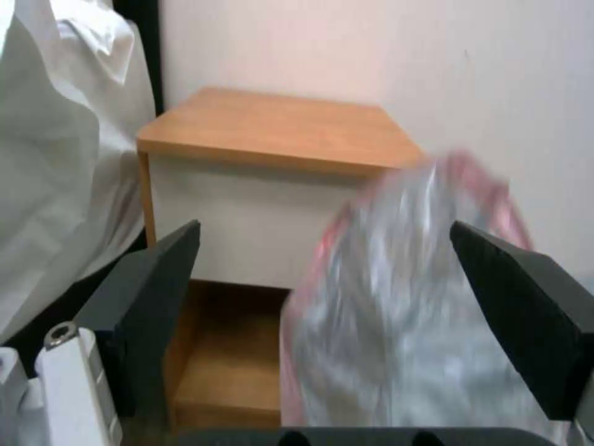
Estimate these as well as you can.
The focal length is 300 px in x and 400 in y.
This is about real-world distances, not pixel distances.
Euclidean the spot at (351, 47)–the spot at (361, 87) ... 6.6 cm
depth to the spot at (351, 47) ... 64.5 cm
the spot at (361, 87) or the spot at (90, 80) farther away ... the spot at (361, 87)
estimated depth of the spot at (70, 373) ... 6.3 cm
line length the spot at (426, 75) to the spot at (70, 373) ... 72.5 cm
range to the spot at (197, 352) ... 63.7 cm
